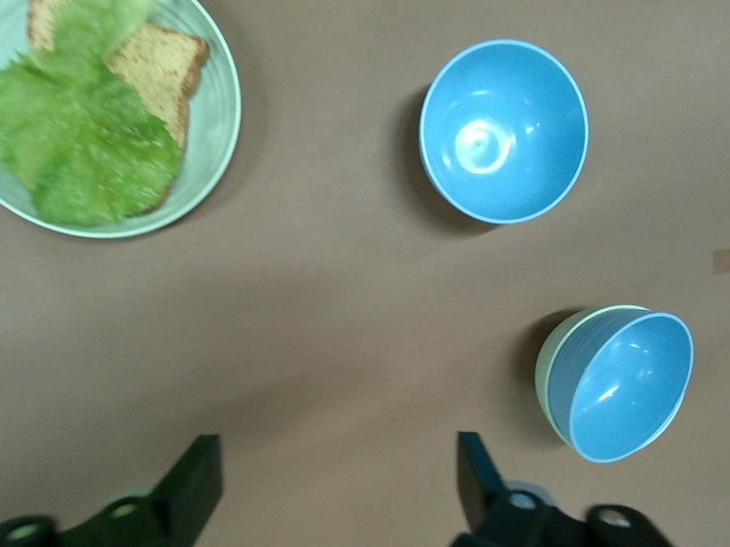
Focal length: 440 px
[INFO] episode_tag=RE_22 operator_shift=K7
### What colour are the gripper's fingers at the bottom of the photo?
The gripper's fingers are black.

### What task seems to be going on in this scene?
Stacking or nesting bowls

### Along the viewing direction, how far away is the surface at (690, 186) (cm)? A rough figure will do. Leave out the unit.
42

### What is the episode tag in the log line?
The episode tag is RE_22.

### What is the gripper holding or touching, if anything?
Nothing, it's empty

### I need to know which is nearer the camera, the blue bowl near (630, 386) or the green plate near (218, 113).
green plate

